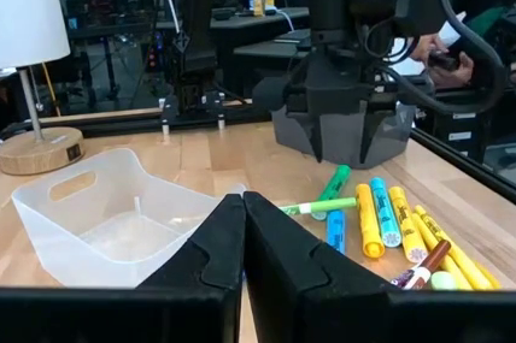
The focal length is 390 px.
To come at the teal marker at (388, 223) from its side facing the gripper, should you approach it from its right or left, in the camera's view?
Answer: Left.
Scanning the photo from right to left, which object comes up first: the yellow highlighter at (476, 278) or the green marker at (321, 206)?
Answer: The yellow highlighter.
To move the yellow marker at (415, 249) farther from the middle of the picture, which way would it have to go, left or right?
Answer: Right.
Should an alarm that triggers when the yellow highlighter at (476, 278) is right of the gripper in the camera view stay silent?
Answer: No.
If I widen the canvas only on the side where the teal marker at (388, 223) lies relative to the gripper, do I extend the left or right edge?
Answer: Right.
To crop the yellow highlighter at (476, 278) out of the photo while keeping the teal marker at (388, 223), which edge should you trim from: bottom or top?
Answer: Bottom.
